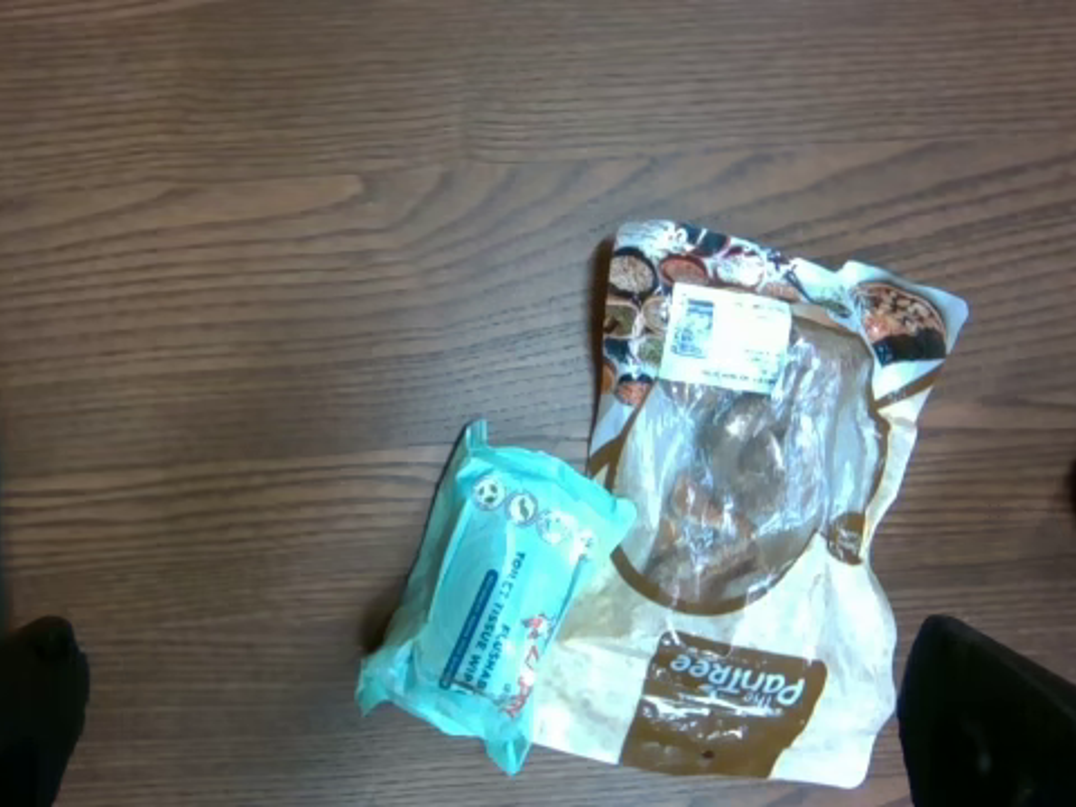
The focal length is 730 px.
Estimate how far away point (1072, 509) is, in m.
0.328
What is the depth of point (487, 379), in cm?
32.1
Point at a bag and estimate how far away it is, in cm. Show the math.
Position in the image: (525, 527)
Endpoints: (435, 724), (555, 460)
Span in pixels = sqrt((555 - 435)^2 + (724 - 460)^2) = 290 px
Physical span ≈ 11.6 cm
Distance = focal length * physical span / span in pixels = 730 * 11.6 / 290 = 29.2 cm
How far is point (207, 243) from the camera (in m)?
0.320
